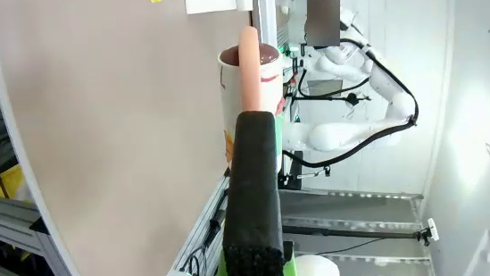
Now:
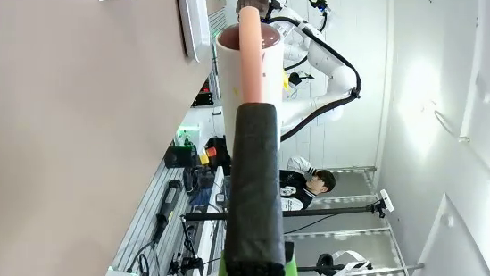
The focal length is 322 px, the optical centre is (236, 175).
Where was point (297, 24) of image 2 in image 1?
[361, 47]
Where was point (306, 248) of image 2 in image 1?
[347, 270]
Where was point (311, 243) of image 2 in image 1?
[352, 266]
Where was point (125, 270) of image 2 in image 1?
[179, 268]
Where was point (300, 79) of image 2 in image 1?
[357, 99]
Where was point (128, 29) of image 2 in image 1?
[209, 43]
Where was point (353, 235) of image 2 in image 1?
[393, 262]
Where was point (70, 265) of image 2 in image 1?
[140, 258]
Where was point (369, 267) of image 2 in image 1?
out of view
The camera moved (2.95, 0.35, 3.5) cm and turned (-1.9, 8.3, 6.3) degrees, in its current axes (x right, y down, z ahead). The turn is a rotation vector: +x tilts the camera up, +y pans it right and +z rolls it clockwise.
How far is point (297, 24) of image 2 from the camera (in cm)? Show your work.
Same point in image 1: (361, 47)
Lens distortion: too large to triangulate
Estimated depth ≈ 126.7 cm
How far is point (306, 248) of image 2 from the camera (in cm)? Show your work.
Same point in image 1: (347, 270)
Lens distortion: too large to triangulate
Estimated depth ≈ 343.2 cm
